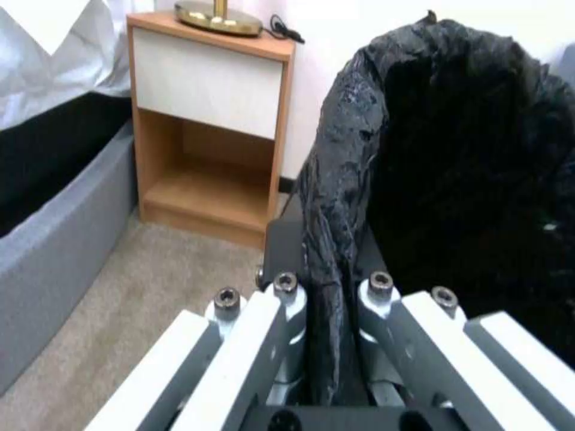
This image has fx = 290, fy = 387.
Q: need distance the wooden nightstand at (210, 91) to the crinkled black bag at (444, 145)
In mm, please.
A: About 647mm.
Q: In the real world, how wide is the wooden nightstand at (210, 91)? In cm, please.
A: About 40.4cm.
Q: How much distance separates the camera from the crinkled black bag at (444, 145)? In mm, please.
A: About 182mm.
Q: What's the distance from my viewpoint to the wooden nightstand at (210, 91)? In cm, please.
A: About 72.7cm.
